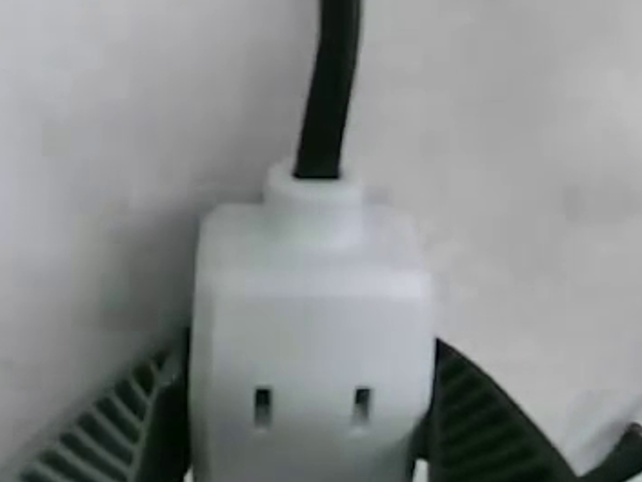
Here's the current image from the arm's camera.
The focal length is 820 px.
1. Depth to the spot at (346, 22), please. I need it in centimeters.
8.3 centimeters
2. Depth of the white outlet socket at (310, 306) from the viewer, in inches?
3.6 inches
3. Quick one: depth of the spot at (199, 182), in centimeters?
9.9 centimeters
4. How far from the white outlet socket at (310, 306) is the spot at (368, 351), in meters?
0.009 meters
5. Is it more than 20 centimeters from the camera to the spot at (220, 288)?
no
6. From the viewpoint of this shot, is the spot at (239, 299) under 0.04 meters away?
no
